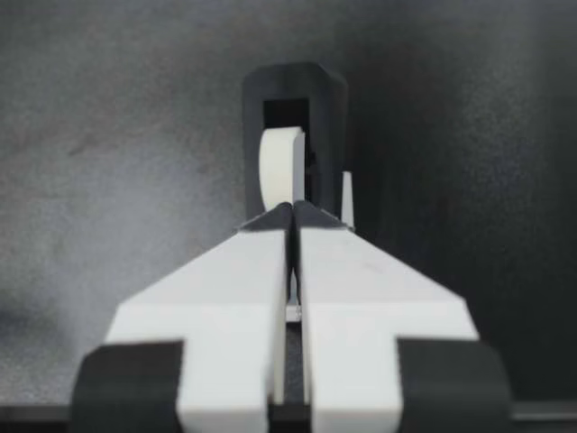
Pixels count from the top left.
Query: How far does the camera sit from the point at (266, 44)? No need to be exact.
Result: About 16 in from the camera.
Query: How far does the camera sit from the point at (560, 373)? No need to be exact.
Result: About 12 in from the camera.
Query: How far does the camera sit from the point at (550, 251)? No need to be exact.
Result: About 13 in from the camera.
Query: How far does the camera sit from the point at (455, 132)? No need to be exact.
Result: About 14 in from the camera.
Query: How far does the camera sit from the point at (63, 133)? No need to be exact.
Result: About 17 in from the camera.
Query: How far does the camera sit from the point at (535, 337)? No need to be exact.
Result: About 13 in from the camera.
